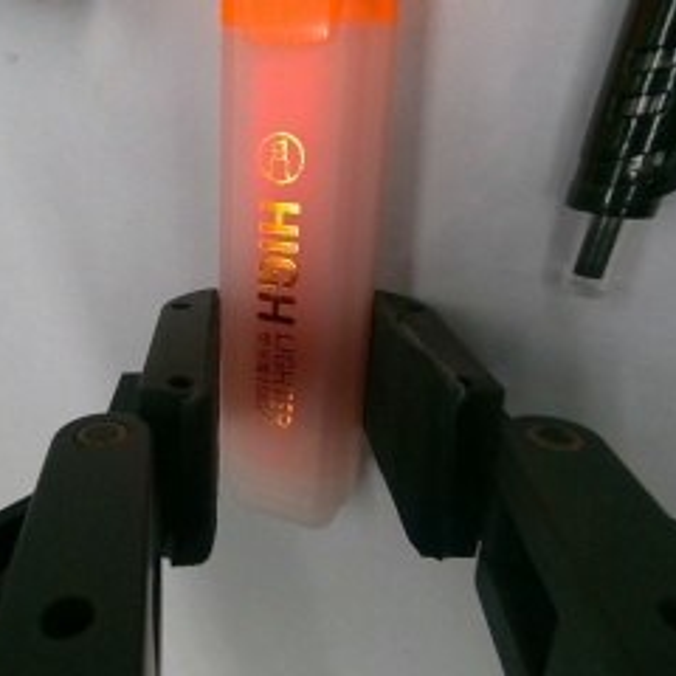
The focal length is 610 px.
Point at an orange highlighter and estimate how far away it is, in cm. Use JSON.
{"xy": [305, 49], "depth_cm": 7.3}
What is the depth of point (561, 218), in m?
0.088
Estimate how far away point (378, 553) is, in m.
0.120
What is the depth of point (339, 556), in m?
0.123
